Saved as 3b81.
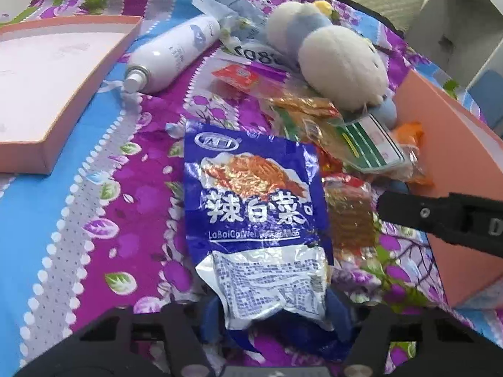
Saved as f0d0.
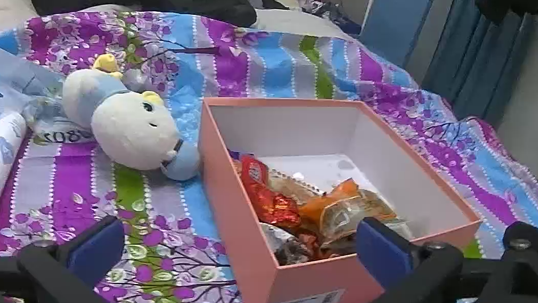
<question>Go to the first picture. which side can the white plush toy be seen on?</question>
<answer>right</answer>
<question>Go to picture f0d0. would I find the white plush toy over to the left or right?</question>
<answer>left</answer>
